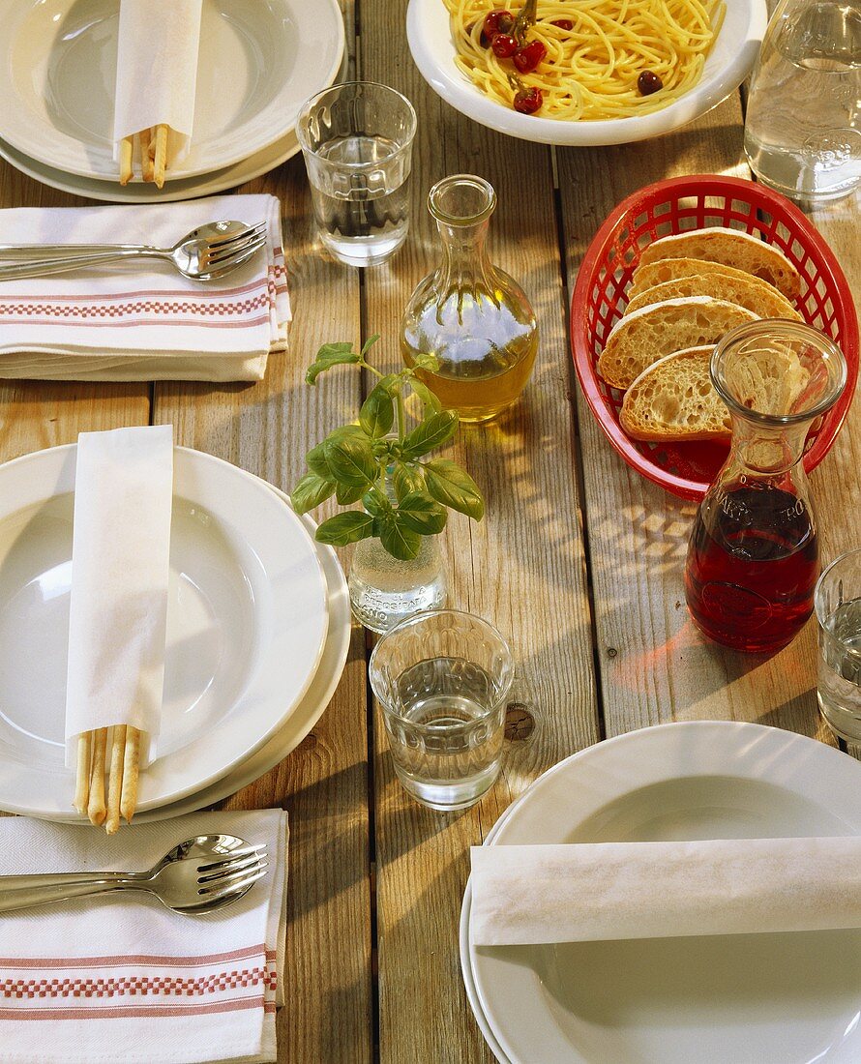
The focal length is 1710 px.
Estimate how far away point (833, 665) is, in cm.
100.0
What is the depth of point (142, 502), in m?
1.093
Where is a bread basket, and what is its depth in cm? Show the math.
Pixel: (612, 301)
Edges: (638, 470), (753, 183)
Span in the image = sqrt((753 - 638)^2 + (470 - 183)^2) = 309 px
Actual span: about 21.3 cm
Depth = focal length * actual span / span in the image = 1710 * 21.3 / 309 = 117.9 cm
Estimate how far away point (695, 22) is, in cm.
129.8
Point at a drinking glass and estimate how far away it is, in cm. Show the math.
Pixel: (443, 703)
Edges: (436, 609), (449, 810)
Span in the image = sqrt((449 - 436)^2 + (810 - 609)^2) = 201 px
Actual span: about 11.7 cm
Depth = focal length * actual span / span in the image = 1710 * 11.7 / 201 = 99.5 cm
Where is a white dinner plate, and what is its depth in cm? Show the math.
Pixel: (305, 705)
Edges: (183, 814), (346, 577)
Span in the image = sqrt((346 - 183)^2 + (814 - 577)^2) = 288 px
Actual span: about 17.4 cm
Depth = focal length * actual span / span in the image = 1710 * 17.4 / 288 = 103.3 cm
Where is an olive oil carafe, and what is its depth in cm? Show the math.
Pixel: (468, 310)
Edges: (458, 173), (481, 421)
Span in the image = sqrt((481 - 458)^2 + (421 - 173)^2) = 249 px
Actual span: about 16.2 cm
Depth = focal length * actual span / span in the image = 1710 * 16.2 / 249 = 111.3 cm
